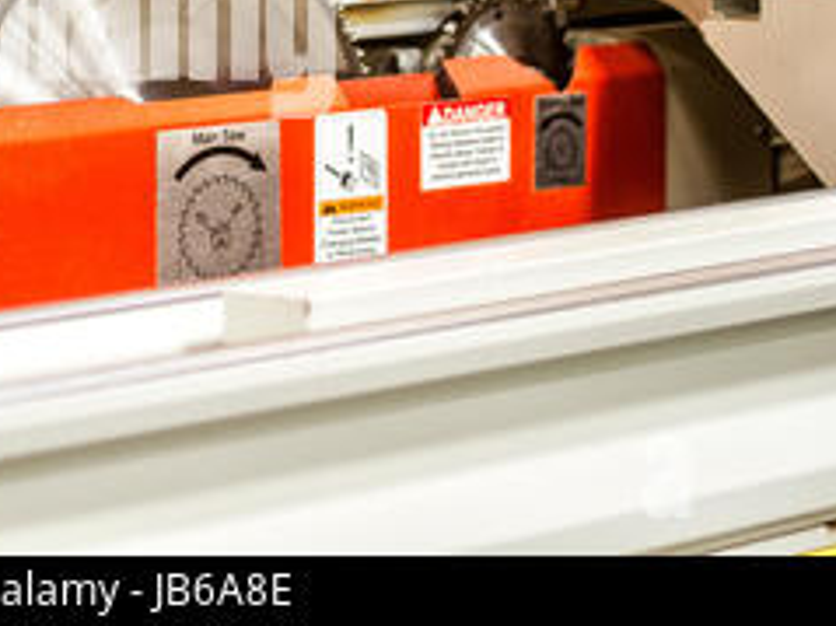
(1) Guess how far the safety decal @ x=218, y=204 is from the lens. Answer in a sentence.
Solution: The safety decal @ x=218, y=204 lies at roughly 2.59 meters from the camera.
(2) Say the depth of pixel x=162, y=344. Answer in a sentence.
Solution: The distance from the camera to pixel x=162, y=344 comes out to 2.16 meters.
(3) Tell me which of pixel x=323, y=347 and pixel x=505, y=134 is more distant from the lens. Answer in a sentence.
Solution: Ranking pixel x=323, y=347 and pixel x=505, y=134 by depth, the farther comes out as pixel x=505, y=134.
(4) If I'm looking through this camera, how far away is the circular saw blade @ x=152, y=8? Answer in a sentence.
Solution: The circular saw blade @ x=152, y=8 is at a depth of 2.69 meters.
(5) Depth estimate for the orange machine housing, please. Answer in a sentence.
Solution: From the lens, the orange machine housing is about 2.51 meters away.
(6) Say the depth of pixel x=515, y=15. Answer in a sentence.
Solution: The distance from the camera to pixel x=515, y=15 comes out to 2.89 meters.
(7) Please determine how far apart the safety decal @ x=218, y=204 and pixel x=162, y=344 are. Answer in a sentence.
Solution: Between the safety decal @ x=218, y=204 and pixel x=162, y=344, the distance is 0.43 meters.
